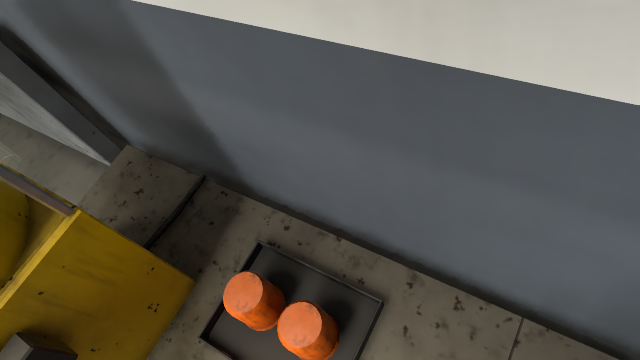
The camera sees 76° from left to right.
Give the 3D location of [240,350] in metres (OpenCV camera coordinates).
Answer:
(-0.137, 0.294, 0.711)

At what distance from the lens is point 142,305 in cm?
68.9

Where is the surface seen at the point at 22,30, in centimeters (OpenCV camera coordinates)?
(-55.8, -28.1, 77.5)

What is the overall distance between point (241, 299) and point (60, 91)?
0.77 m

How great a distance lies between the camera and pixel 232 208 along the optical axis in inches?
34.27

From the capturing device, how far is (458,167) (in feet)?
1.41

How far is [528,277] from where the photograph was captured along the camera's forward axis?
0.57 metres

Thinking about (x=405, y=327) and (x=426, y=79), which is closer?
(x=426, y=79)

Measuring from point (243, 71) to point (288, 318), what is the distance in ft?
1.19

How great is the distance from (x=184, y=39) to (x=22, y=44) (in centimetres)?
59.0

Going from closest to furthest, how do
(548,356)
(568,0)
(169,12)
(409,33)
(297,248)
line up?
(568,0) < (409,33) < (169,12) < (548,356) < (297,248)

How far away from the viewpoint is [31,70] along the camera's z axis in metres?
0.85

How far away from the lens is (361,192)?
0.61 m

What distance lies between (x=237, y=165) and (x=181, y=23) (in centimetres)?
37.3

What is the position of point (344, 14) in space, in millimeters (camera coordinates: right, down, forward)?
(19, -132, 328)

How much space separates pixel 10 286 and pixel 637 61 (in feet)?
2.11

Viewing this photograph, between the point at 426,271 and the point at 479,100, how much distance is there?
500mm

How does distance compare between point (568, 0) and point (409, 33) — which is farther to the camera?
point (409, 33)

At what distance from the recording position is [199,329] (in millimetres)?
752

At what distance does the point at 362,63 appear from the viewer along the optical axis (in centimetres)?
36.7

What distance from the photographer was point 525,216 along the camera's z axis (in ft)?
1.45

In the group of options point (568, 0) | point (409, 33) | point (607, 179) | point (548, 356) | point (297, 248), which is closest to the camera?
point (568, 0)

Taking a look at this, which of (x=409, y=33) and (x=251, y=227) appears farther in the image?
(x=251, y=227)
